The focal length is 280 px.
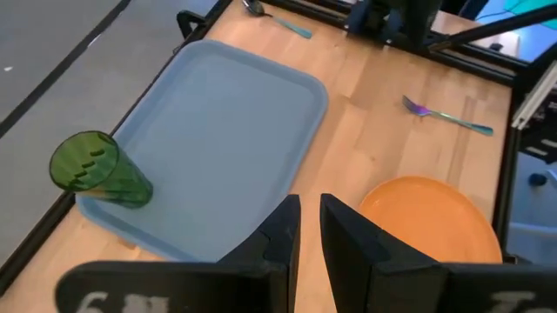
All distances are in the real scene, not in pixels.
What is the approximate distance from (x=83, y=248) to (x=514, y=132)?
88.4cm

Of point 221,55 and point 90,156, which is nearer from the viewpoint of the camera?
point 90,156

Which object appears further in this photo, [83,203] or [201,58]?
[201,58]

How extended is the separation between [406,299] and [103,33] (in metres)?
2.32

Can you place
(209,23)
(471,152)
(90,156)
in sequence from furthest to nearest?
(209,23), (471,152), (90,156)

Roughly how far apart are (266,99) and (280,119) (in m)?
0.06

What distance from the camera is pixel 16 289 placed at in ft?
1.49

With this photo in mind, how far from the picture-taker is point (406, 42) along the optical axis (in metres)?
0.67

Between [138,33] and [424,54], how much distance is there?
183.9 centimetres

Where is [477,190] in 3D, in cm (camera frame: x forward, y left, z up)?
(54.0, -38.0, -6.1)

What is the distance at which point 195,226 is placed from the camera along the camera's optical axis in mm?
499

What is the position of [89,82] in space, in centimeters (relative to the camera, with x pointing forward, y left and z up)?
(169.0, 116.2, 46.9)

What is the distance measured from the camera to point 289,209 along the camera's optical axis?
8.8cm

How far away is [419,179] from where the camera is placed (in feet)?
1.70

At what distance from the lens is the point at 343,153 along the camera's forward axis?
56.5cm

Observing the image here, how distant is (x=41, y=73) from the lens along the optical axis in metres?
1.71

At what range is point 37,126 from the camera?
61.55 inches

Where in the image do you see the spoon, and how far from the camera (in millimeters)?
(278, 21), 707 millimeters
